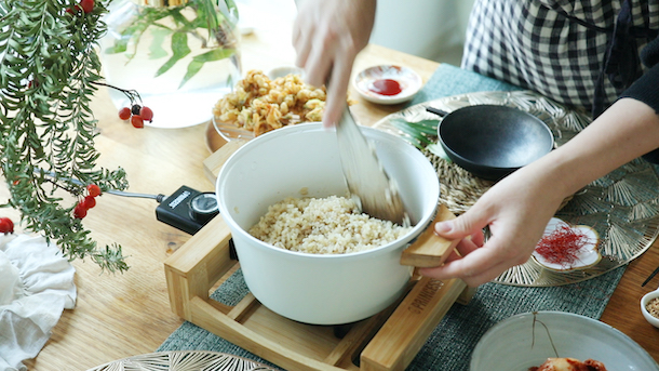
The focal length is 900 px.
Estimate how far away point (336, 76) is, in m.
0.85
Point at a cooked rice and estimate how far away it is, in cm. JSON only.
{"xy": [323, 226], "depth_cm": 90.7}
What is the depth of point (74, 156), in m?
0.89
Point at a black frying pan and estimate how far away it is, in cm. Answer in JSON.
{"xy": [493, 138], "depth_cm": 111.0}
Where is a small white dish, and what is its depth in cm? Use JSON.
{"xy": [388, 84], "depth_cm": 124.3}
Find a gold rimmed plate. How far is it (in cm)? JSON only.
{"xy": [580, 255], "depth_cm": 98.5}
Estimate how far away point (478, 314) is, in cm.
93.5
